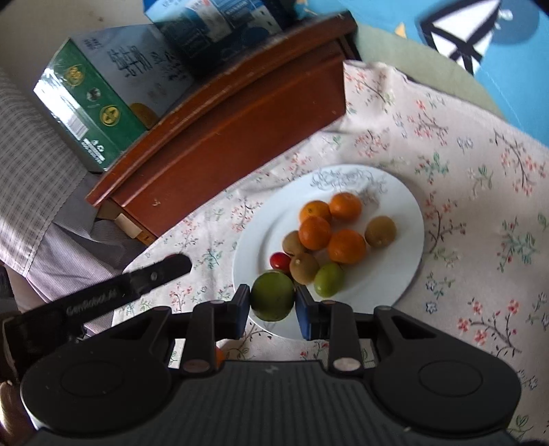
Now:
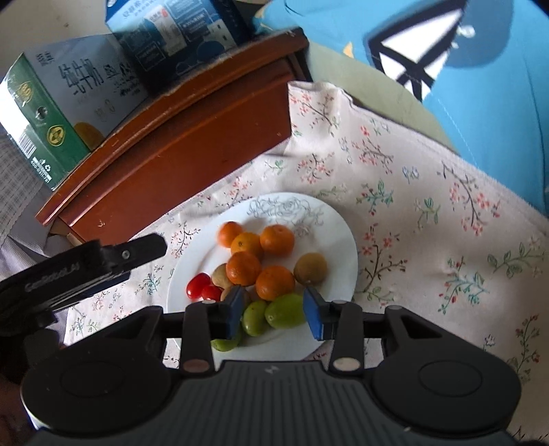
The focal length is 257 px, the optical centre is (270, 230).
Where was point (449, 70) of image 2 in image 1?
[495, 48]
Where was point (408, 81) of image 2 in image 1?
[460, 57]
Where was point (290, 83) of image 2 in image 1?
[345, 62]
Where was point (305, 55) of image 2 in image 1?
[354, 38]
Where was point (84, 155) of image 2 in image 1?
[141, 133]
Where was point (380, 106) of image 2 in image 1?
[433, 82]
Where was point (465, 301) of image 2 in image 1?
[519, 261]
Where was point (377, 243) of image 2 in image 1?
[438, 209]
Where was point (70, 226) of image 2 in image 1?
[123, 207]
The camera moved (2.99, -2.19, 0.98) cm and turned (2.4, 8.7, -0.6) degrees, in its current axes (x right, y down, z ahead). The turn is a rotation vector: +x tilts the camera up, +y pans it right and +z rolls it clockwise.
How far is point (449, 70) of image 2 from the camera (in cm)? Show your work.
In image 1: (495, 48)
Lens distortion: too large to triangulate
Estimated depth ≈ 9.6 cm
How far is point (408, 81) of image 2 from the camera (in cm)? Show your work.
In image 1: (460, 57)
Lens distortion: too large to triangulate
Estimated depth ≈ 13.4 cm
